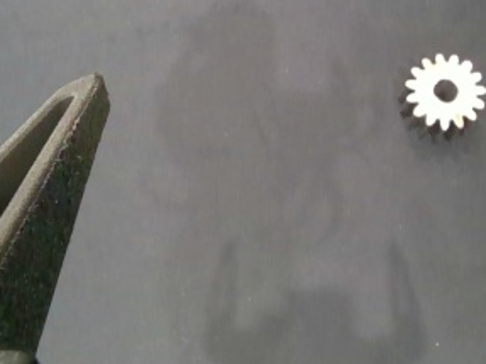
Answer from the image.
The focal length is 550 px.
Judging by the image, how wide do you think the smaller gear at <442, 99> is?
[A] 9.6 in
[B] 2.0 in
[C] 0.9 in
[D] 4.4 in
B
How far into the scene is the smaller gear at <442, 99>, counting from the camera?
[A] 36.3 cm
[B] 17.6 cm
A
